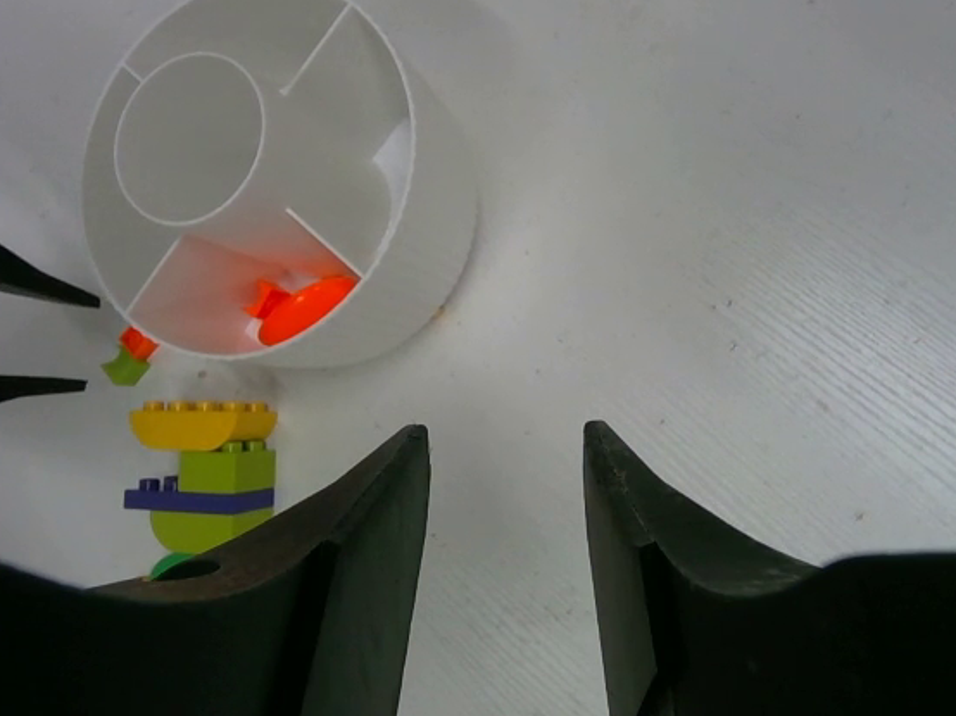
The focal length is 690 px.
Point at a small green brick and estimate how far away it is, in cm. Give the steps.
Position in the image: (237, 470)
Opposite edges: (225, 444), (228, 492)
Span in pixels = √((228 - 225)² + (492 - 444)²) = 48 px
Actual span ≈ 2.3 cm
Depth = focal length · actual span / span in pixels = 690 · 2.3 / 48 = 33.1 cm
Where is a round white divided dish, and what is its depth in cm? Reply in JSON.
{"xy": [268, 142], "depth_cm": 22.5}
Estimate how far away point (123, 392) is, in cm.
37.3
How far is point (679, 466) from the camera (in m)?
0.293
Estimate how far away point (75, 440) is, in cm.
37.9
